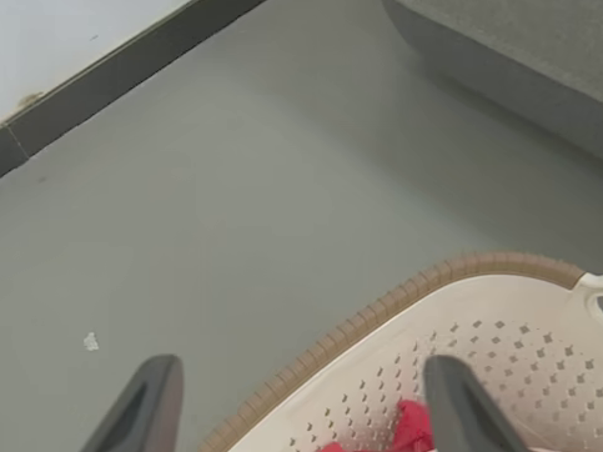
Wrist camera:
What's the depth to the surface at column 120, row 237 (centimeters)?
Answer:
59.0 cm.
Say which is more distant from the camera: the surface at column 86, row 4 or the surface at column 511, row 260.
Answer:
The surface at column 86, row 4.
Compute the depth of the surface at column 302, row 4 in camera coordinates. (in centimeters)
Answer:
79.3 cm.
